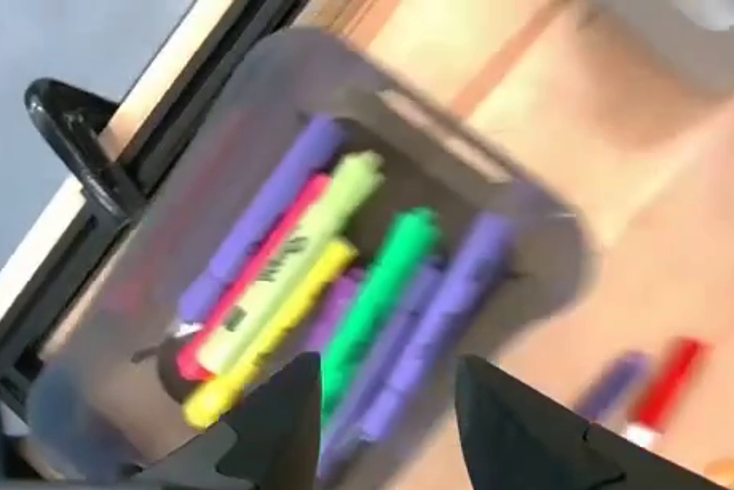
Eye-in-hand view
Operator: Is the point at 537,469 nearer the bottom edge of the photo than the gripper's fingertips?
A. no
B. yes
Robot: B.
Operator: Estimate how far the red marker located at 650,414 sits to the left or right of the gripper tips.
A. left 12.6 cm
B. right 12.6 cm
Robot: B.
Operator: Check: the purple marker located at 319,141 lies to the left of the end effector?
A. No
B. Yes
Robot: B.
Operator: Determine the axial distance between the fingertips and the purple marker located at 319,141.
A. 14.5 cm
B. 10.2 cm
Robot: A.
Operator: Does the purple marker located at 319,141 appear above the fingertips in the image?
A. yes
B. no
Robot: A.
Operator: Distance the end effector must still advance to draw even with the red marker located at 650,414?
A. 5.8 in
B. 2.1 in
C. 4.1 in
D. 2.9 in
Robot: C.
